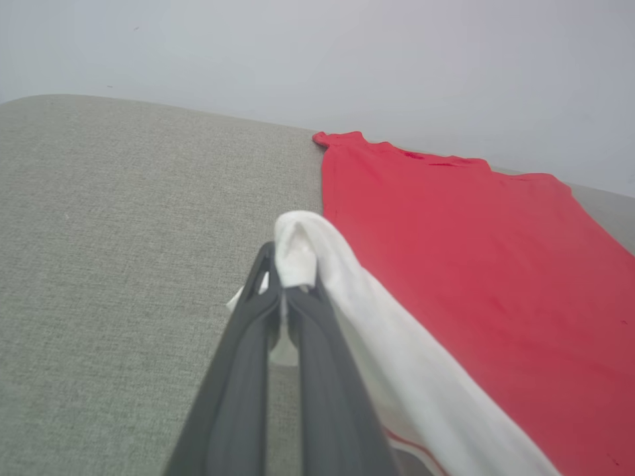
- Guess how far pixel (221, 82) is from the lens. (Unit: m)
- 0.579 meters
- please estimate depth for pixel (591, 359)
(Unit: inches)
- 9.4 inches
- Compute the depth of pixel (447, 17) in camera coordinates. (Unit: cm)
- 52.4 centimeters
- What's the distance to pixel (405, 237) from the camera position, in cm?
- 29.2 centimeters
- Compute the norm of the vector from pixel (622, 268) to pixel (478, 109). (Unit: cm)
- 40.6 centimeters
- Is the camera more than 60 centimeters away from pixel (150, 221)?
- no
